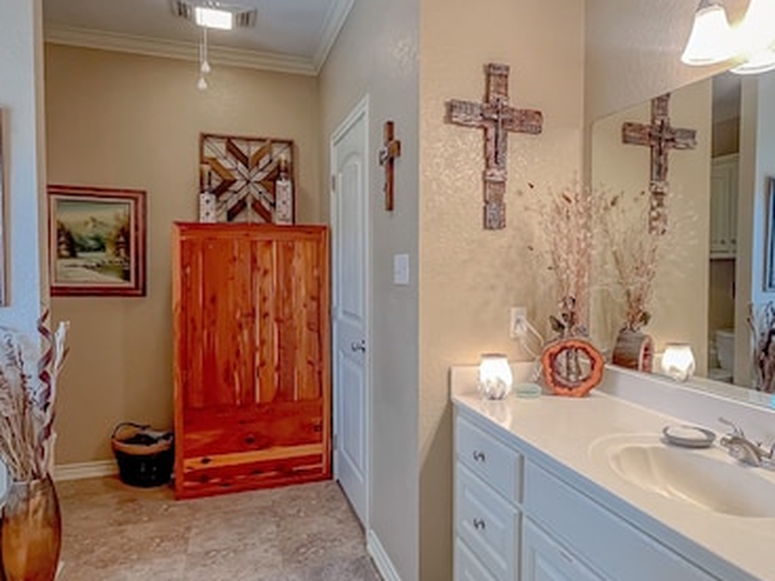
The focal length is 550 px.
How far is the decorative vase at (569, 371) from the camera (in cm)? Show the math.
Opposite edges: (541, 367), (605, 367)
Real size ≈ 23.0 cm
Apparent size = 605 - 541 = 64 px
Distance from the camera = focal length * real size / apparent size = 550 * 23.0 / 64 = 197.7 cm
